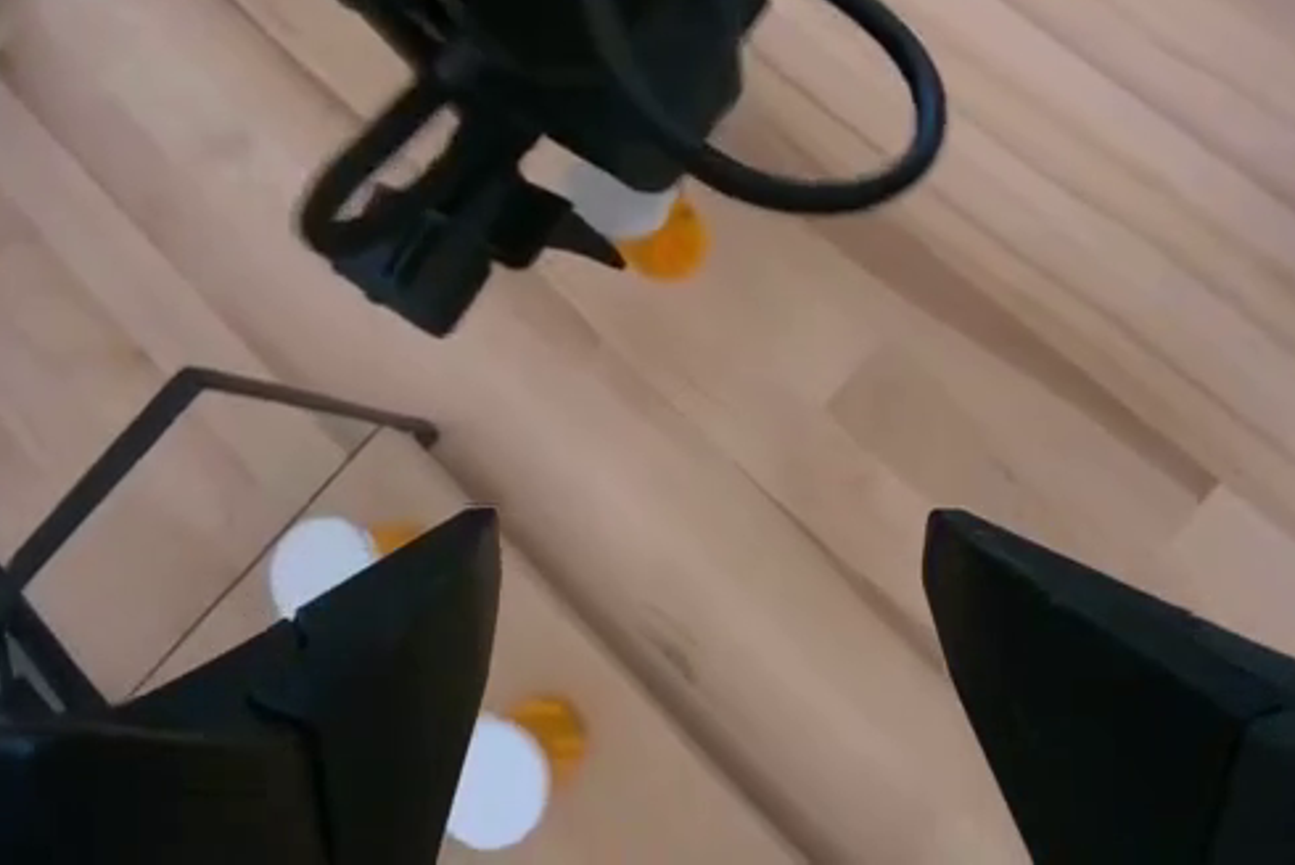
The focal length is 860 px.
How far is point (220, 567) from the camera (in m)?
0.461
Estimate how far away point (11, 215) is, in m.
0.521
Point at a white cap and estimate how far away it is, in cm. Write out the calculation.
Location: (321, 551)
Opposite edges: (271, 585), (357, 529)
Span in the image = √((357 - 271)² + (585 - 529)²) = 103 px
Actual span ≈ 4.1 cm
Distance = focal length × actual span / span in the image = 860 × 4.1 / 103 = 34.2 cm
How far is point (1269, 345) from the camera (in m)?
0.380
